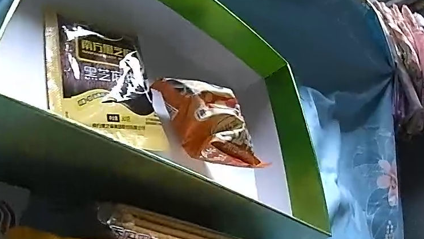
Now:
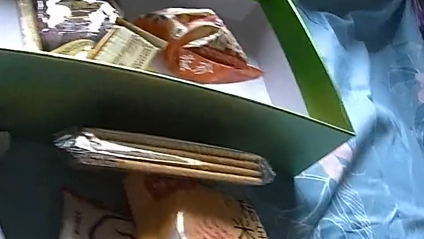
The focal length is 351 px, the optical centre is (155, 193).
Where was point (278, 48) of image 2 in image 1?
[273, 131]
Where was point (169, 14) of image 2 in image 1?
[195, 89]
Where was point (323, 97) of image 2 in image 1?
[309, 193]
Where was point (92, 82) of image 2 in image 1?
[134, 168]
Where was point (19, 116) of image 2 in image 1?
[45, 176]
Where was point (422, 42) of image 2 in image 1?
[392, 129]
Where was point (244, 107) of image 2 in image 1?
[254, 208]
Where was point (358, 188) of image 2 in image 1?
out of view
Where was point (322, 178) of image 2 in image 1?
out of view
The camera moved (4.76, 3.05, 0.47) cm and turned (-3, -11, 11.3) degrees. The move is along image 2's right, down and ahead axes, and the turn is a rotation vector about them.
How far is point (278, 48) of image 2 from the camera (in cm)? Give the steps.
In image 1: (273, 131)
Lens distortion: too large to triangulate
Estimated depth ≈ 30.2 cm
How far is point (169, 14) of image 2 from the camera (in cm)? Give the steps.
In image 1: (195, 89)
Lens distortion: too large to triangulate
Estimated depth ≈ 24.0 cm
